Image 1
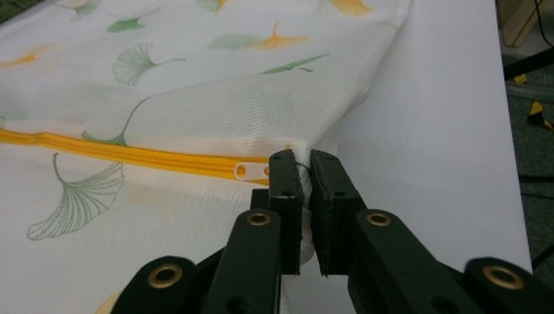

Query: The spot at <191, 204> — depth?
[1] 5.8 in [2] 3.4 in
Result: [1]
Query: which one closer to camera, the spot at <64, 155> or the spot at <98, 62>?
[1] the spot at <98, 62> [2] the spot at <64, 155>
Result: [2]
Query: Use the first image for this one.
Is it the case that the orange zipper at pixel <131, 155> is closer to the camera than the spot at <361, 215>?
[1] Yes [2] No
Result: [2]
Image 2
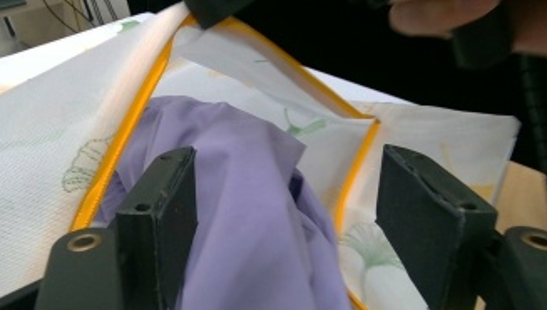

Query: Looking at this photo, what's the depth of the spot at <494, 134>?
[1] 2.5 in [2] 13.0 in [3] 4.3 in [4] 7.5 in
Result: [2]
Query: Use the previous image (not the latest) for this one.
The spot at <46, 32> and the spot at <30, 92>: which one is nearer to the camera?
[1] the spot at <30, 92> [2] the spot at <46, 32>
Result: [1]
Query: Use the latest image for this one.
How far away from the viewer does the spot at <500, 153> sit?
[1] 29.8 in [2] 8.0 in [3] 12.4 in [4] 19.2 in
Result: [3]
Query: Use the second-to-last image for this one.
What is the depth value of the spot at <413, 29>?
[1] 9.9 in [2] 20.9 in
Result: [1]
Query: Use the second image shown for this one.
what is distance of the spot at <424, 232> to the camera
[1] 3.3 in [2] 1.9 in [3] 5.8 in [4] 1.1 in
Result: [1]
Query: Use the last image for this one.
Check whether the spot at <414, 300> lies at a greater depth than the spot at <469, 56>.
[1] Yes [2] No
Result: [1]
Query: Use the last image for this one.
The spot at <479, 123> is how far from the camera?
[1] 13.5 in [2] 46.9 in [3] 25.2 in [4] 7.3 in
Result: [1]
